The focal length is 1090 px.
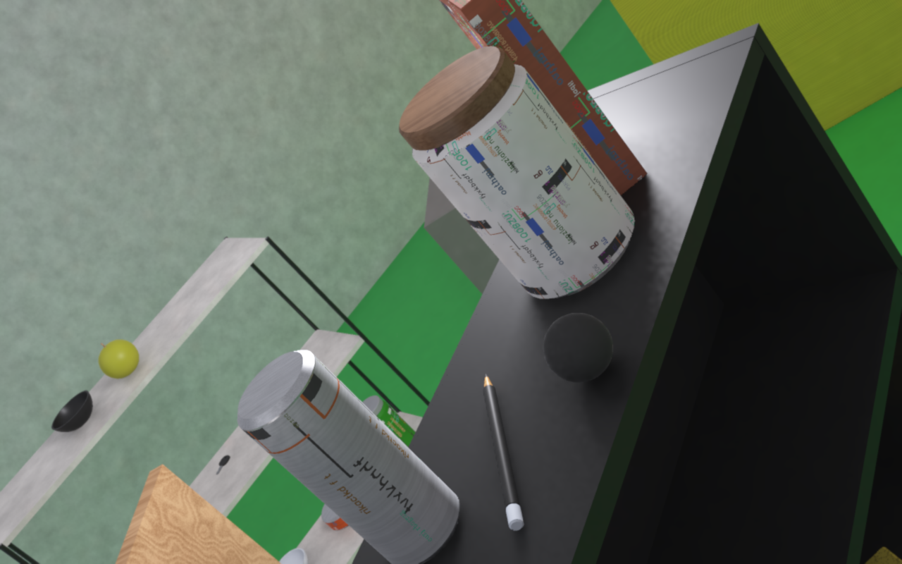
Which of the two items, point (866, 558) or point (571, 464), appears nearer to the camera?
point (571, 464)

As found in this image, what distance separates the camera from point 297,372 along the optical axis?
1.820 feet

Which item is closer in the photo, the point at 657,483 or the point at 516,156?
the point at 516,156

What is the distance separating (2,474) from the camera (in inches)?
139.88

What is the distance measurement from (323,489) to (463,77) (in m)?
0.26

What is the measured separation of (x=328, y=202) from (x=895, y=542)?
333.6 centimetres

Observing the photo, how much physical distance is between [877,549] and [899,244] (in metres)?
1.73

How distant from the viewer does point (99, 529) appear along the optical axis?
373.6 cm

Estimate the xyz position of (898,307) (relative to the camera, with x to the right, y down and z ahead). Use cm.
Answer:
(36.7, 2.1, 89.3)

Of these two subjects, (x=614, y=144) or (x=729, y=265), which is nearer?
(x=614, y=144)

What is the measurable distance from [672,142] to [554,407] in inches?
9.28

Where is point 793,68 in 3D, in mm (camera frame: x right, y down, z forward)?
(943, -590, 3000)

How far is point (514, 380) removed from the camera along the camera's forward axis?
67.7 centimetres

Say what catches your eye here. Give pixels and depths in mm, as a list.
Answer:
- can (348, 458): 564 mm

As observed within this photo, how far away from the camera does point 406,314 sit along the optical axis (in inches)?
155.67

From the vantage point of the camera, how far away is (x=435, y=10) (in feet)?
14.57

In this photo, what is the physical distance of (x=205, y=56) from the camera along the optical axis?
12.777ft

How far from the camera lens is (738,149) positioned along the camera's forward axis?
878mm
